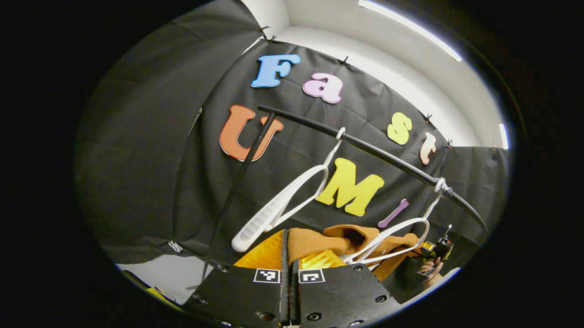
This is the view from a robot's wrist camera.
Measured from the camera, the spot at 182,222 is 72.7 cm away.
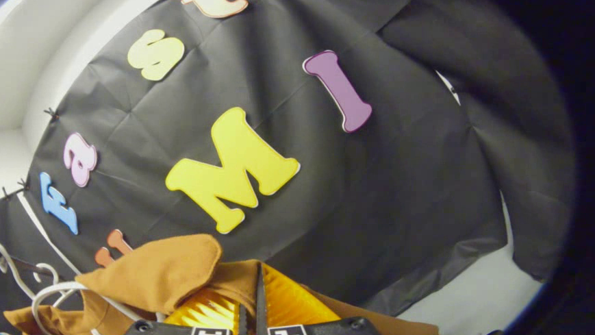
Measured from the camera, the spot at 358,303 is 88.9 cm away.
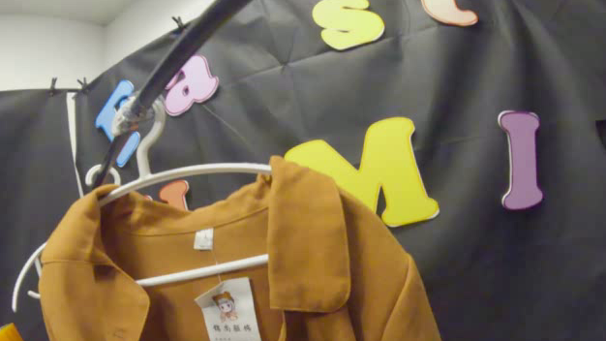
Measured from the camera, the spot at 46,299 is 21.5 cm away.
